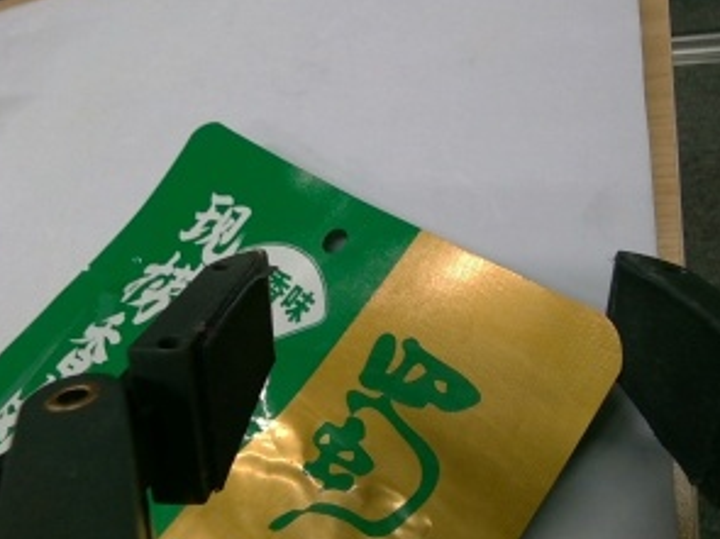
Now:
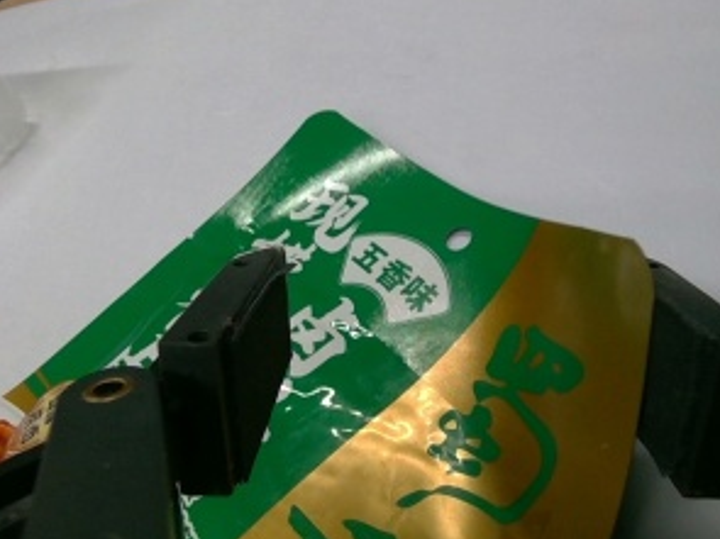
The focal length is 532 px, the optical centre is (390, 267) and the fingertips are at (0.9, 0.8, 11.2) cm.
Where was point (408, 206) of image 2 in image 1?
[288, 212]
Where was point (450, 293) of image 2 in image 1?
[326, 300]
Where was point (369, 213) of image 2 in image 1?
[252, 224]
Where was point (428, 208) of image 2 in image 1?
[306, 213]
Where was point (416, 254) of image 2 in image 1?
[295, 262]
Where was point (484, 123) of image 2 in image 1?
[371, 134]
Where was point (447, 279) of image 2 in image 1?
[324, 285]
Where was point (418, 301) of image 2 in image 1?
[296, 311]
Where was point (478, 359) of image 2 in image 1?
[351, 368]
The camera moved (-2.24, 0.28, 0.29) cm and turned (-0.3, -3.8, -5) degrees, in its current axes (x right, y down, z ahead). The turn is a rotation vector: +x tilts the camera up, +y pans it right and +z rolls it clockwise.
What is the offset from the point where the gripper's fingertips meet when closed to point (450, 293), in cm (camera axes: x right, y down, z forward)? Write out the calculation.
Match in image 1: (326, 300)
Lens distortion: small
With the camera's turn undone = (326, 300) rotated by (0.3, 3.8, 5) degrees = (359, 293)
Disparity in x = 359 - 450 = -91 px
Pixels from centre = 359 - 390 = -31 px
Depth = (focal length * move right - pixels from centre * move ahead) / disparity = (532 * (-2.24) - (-31) * 0.29) / (-91) = (-1191.68 - (-8.99)) / (-91) = -1182.69 / (-91) = 13.0 cm
Right of the camera = (x - centre x) * depth / focal length = (450 - 390) * 13.0 / 532 = 1.5 cm
Down from the camera = (y - centre y) * depth / focal length = (293 - 267) * 13.0 / 532 = 0.6 cm
Offset = (right, down, depth) - fingertips = (1.5, 0.6, 13.0) - (0.9, 0.8, 11.2) = (0.6, -0.2, 1.8) cm
Would the fingertips close on that exact spot? no
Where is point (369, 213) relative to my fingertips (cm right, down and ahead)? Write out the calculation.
Match in image 1: (252, 224)
Lens distortion: small
With the camera's turn undone = (252, 224) rotated by (0.3, 3.8, 5) degrees = (293, 212)
Disparity in x = 293 - 369 = -76 px
Pixels from centre = 293 - 390 = -97 px
Depth = (focal length * move right - pixels from centre * move ahead) / disparity = (532 * (-2.24) - (-97) * 0.29) / (-76) = (-1191.68 - (-28.13)) / (-76) = -1163.55 / (-76) = 15.3 cm
Right of the camera = (x - centre x) * depth / focal length = (369 - 390) * 15.3 / 532 = -0.6 cm
Down from the camera = (y - centre y) * depth / focal length = (213 - 267) * 15.3 / 532 = -1.6 cm
Offset = (right, down, depth) - fingertips = (-0.6, -1.6, 15.3) - (0.9, 0.8, 11.2) = (-1.5, -2.4, 4.1) cm
Would the fingertips close on that exact spot? no
